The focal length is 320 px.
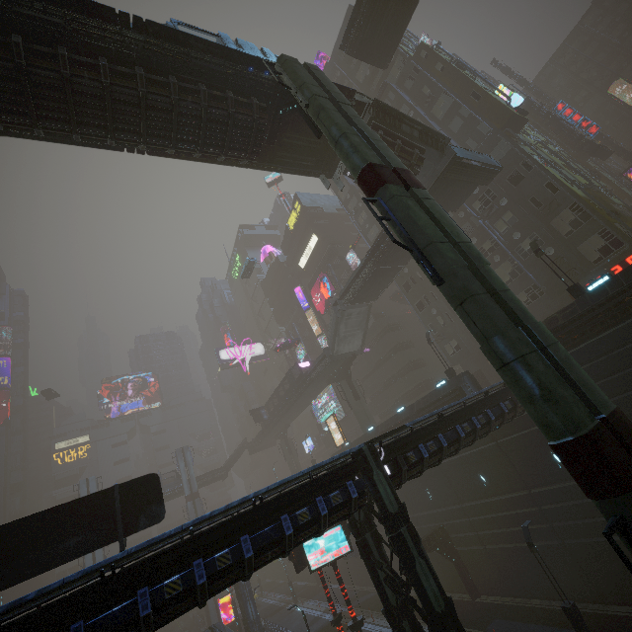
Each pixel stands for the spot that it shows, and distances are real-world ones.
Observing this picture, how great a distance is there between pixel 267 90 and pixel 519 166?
2369 centimetres

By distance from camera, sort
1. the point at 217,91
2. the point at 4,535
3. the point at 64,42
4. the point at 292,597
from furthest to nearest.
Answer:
the point at 292,597 → the point at 217,91 → the point at 64,42 → the point at 4,535

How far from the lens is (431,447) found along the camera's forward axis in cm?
1392

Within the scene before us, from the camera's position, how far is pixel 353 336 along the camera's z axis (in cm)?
3850

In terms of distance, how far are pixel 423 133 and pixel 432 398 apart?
64.7ft

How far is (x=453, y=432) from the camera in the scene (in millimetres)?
14930

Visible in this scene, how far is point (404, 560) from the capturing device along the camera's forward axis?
10.9 meters

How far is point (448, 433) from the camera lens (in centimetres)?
1479

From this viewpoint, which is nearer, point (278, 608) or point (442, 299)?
point (442, 299)

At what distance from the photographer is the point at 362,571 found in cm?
3678

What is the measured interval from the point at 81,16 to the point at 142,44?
208 cm

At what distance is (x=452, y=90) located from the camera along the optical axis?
32.2m

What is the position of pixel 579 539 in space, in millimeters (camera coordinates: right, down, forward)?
(14952, 12707, 17953)

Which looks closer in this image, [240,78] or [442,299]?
[240,78]

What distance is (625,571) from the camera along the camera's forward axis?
1647 cm

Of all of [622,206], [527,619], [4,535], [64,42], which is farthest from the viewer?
[622,206]

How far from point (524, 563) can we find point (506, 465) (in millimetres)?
6431

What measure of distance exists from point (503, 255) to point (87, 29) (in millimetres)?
32605

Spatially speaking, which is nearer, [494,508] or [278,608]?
[494,508]

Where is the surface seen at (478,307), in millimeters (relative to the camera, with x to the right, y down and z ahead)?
(3980, -206, 7742)

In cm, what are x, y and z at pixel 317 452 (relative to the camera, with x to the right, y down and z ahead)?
(34, 3162, 7306)

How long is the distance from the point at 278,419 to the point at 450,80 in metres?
50.9

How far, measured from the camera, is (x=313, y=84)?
12797mm
